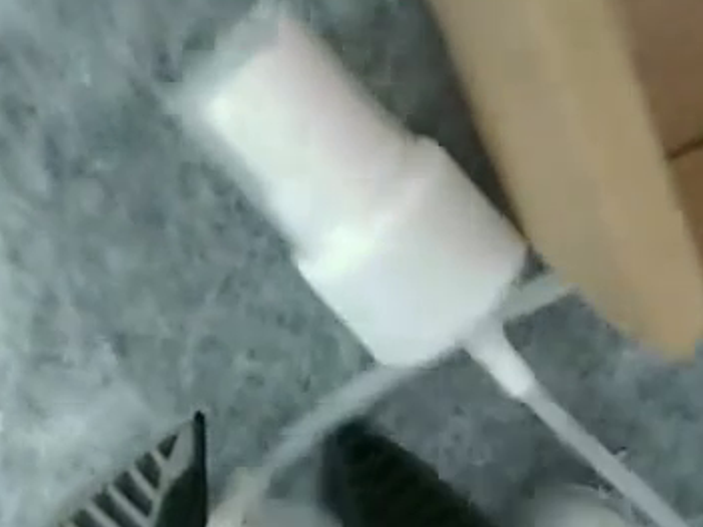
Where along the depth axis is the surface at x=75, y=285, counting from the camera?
13.1 centimetres

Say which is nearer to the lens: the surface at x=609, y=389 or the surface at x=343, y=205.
The surface at x=343, y=205

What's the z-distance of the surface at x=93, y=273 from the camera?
13.1 centimetres

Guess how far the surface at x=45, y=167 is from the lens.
12.8 centimetres

